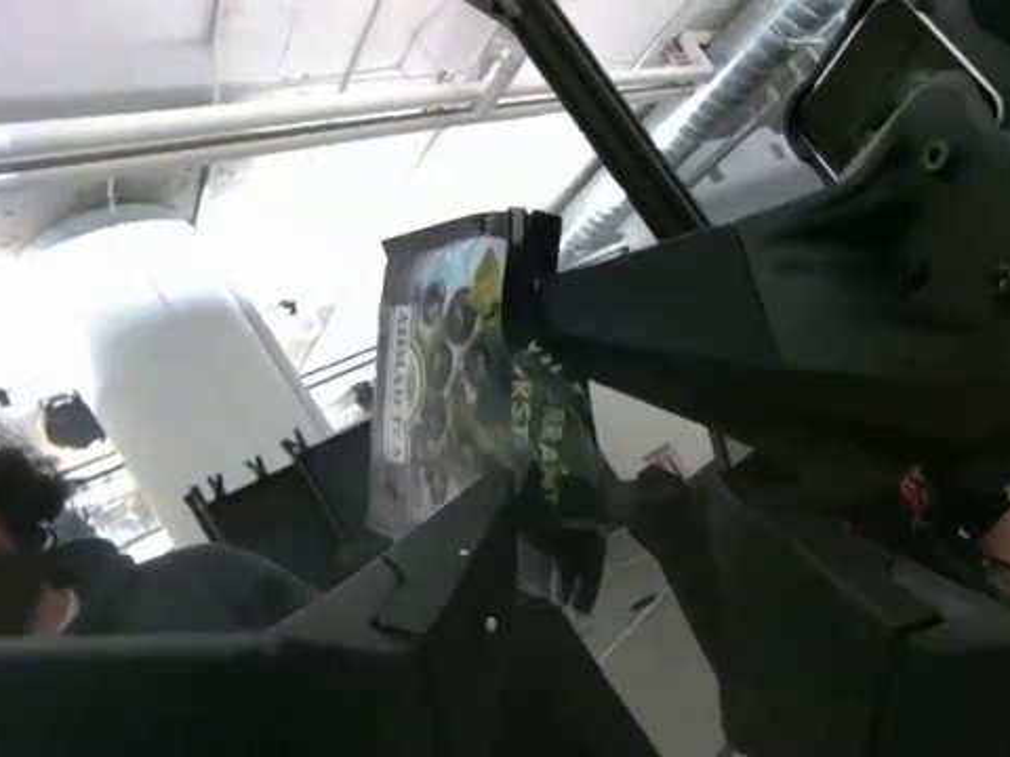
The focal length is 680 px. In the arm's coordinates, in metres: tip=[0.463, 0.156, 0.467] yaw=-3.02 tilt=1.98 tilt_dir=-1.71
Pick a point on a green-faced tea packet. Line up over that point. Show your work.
Green-faced tea packet: pixel (451, 379)
Going straight down, the gripper lands at: (621, 499)
Offset right in the image ≈ -0.014 m
Offset up in the image ≈ 0.009 m
Image right, in the arm's axes = (cos(yaw), sin(yaw)) = (cos(-3.02), sin(-3.02)) = (-0.993, -0.121)
Image up, in the arm's axes = (-sin(yaw), cos(yaw)) = (0.121, -0.993)
Move = offset right × image right + offset up × image up = -0.014 × (-0.993, -0.121) + 0.009 × (0.121, -0.993) = (0.015, -0.007) m
New position = tip + move = (0.463, 0.156) + (0.015, -0.007) = (0.478, 0.149) m
Distance to move = √(0.015² + (-0.007)²) = 0.017 m
Already lined up (within 0.02 m)? 0.017 < 0.02, so yes
